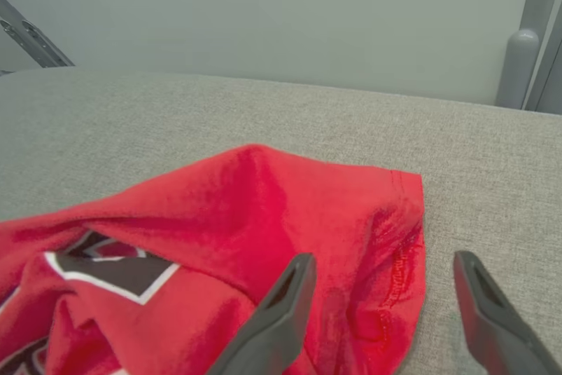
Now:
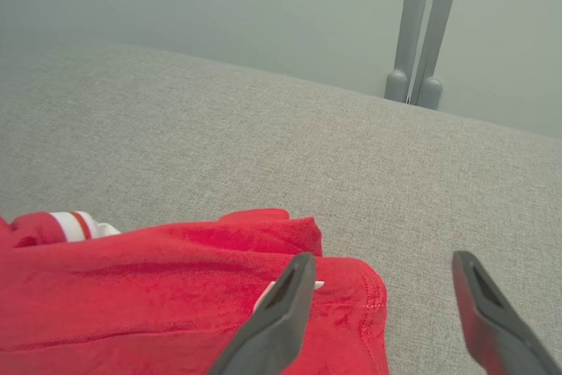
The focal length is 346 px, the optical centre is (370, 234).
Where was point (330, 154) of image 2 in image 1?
hidden
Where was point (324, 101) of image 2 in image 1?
[448, 157]
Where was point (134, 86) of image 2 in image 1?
[168, 166]
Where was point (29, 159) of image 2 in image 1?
hidden
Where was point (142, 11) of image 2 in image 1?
[197, 8]
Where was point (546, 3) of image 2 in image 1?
out of view
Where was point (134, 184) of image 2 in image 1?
out of view
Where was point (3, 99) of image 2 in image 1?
[16, 206]
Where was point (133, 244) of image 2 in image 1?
moved
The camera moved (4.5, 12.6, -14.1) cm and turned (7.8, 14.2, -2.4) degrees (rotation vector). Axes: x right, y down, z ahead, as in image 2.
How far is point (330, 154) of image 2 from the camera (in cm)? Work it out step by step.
In image 1: hidden, so can't triangulate
Estimated depth ≈ 31.5 cm
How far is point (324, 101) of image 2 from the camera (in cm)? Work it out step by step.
In image 1: (448, 157)
Lens distortion: small
Without the rotation = (448, 157) rotated by (-7.8, -14.2, 2.4) degrees = (362, 208)
Disparity in y = 208 − 101 = 107 px
Pixels from centre = 208 − 234 = -26 px
Depth = (focal length × move down − pixels from centre × move ahead) ÷ disparity = (346 × 12.6 − (-26) × (-14.1)) ÷ 107 = (4359.6 − 366.6) ÷ 107 = 3993 ÷ 107 = 37.3 cm
